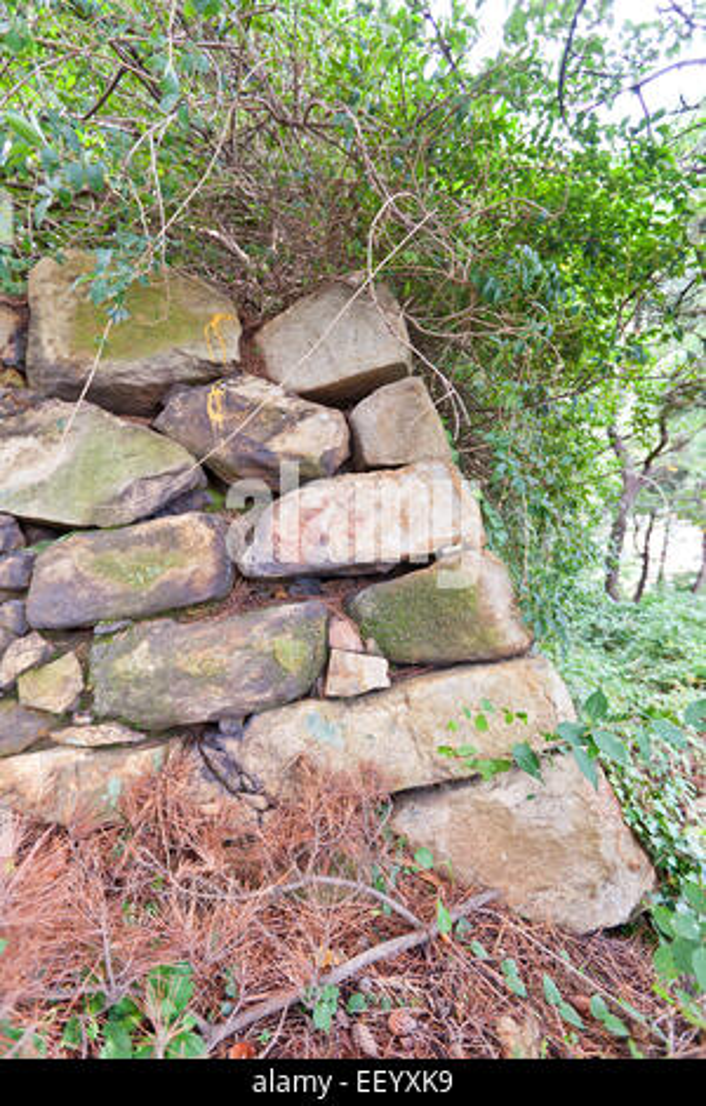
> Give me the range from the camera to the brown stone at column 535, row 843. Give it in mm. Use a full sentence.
From where the picture was taken, the brown stone at column 535, row 843 is about 1616mm away.
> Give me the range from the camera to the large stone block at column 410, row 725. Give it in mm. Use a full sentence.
From where the picture was taken, the large stone block at column 410, row 725 is about 1692mm away.
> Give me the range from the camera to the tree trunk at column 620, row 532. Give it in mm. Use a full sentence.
From where the picture was taken, the tree trunk at column 620, row 532 is about 5108mm away.
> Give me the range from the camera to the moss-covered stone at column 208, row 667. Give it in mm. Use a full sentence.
From where the picture was taken, the moss-covered stone at column 208, row 667 is about 1686mm away.
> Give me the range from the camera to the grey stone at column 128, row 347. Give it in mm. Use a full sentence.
From where the picture was taken, the grey stone at column 128, row 347 is about 1842mm away.
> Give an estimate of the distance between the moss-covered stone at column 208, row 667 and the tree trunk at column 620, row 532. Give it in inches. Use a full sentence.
The direct distance between the moss-covered stone at column 208, row 667 and the tree trunk at column 620, row 532 works out to 179.1in.
